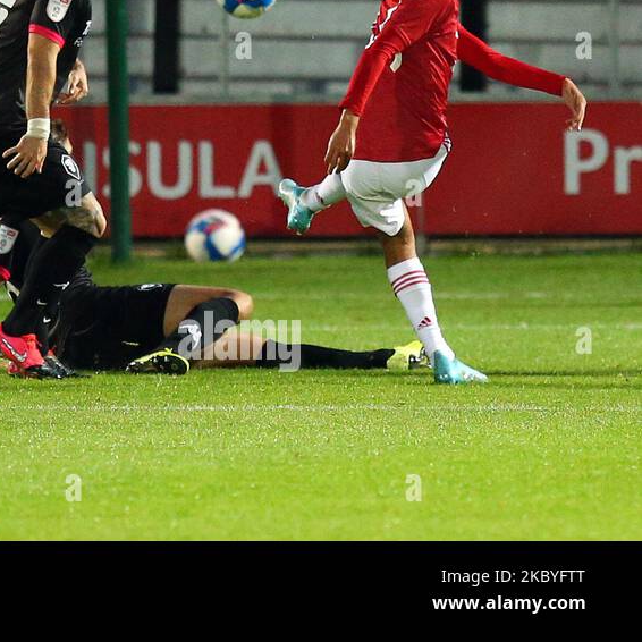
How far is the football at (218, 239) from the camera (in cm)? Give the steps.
Edge pixels: (184, 235), (245, 235)
Real span: about 26.4 cm
Span in pixels = 245 - 184 = 61 px
Focal length: about 4460 px
Depth = focal length * real span / span in pixels = 4460 * 26.4 / 61 = 1930.2 cm
